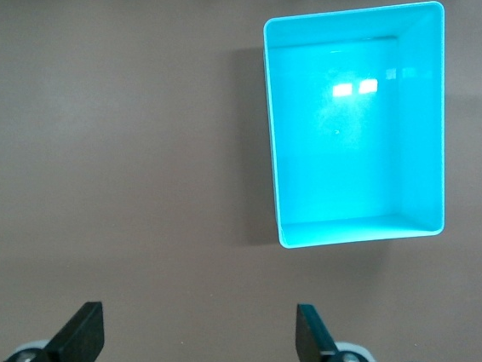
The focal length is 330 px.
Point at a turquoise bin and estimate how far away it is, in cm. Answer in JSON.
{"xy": [355, 77], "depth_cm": 54.4}
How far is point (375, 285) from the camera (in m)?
0.593
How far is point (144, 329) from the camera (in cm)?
61.5
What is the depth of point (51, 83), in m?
0.557
